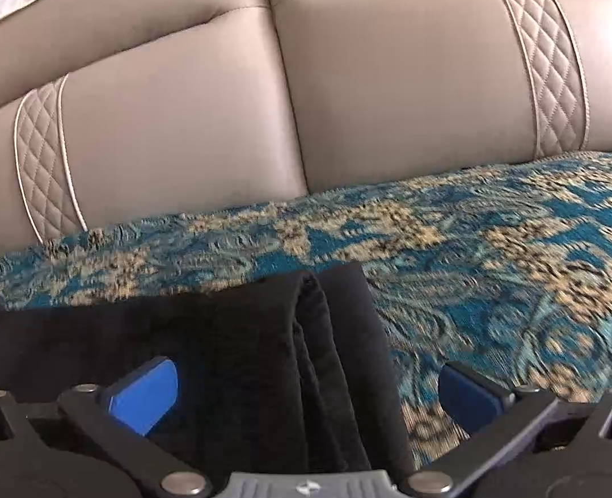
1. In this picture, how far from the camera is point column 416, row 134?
about 476 millimeters
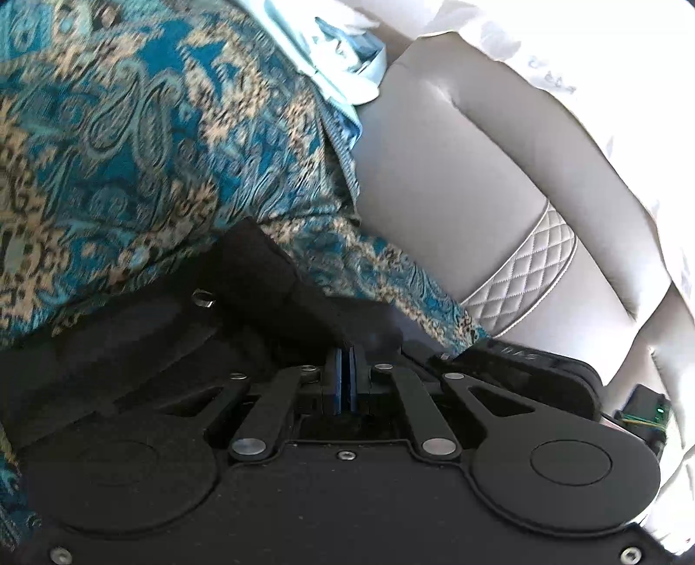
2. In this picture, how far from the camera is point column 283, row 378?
about 95 millimeters
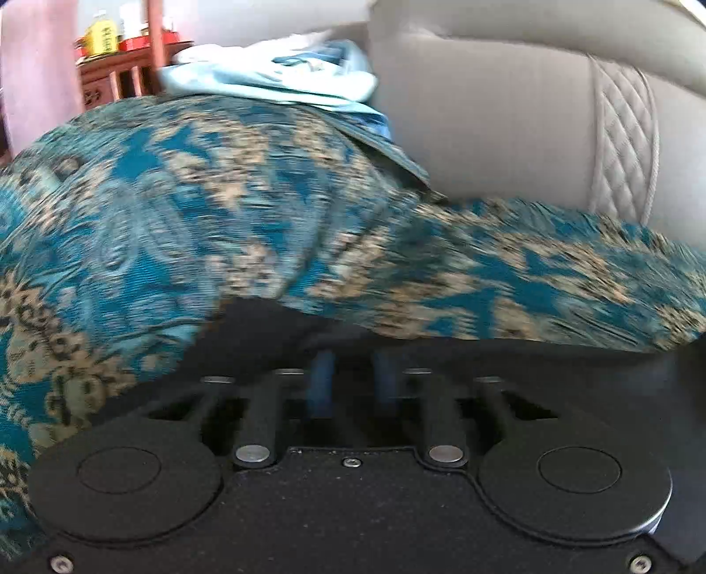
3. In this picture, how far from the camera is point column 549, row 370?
about 126 millimeters
